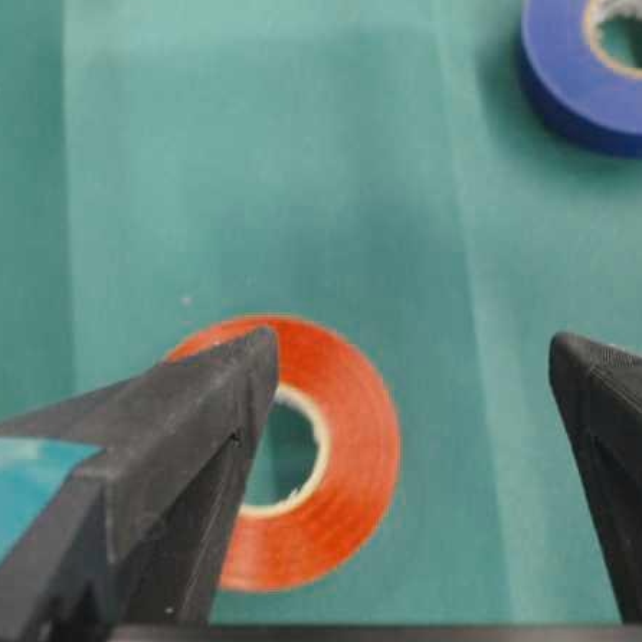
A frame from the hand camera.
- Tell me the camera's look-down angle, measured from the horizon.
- around 74°
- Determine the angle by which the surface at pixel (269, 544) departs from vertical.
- around 89°
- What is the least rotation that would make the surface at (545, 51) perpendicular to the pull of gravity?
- around 2°
